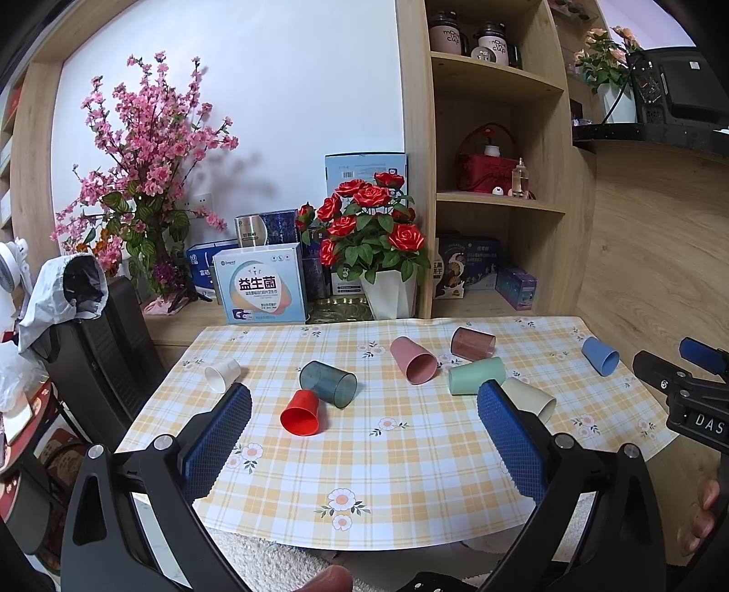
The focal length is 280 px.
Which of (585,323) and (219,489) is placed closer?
(219,489)

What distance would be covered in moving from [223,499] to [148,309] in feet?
3.277

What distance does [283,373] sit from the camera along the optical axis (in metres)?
0.598

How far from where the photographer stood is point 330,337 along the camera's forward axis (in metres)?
0.732

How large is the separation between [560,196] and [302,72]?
98.1cm

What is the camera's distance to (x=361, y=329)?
759 mm

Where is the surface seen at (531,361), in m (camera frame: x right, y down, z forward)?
(0.413, 0.145, 0.586)

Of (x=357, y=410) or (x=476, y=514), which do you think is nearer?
(x=476, y=514)

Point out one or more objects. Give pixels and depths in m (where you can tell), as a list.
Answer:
- green cup (476, 376): 0.485 m
- blue-and-white box (261, 287): 0.818 m
- white cup (222, 375): 0.517 m
- potted red rose plant (377, 241): 0.634 m
- brown clear cup (472, 344)
- black chair (100, 355)

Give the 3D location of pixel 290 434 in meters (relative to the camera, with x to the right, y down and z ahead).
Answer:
(-0.126, 0.230, 0.442)

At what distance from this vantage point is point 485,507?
291 millimetres

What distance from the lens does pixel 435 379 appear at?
1.853ft

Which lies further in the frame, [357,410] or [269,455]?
[357,410]

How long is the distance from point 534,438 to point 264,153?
3.662 ft

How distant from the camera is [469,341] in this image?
594 mm

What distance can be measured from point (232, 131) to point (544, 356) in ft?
4.213

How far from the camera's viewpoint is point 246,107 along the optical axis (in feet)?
2.679

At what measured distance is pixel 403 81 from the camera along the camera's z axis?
2.464 ft
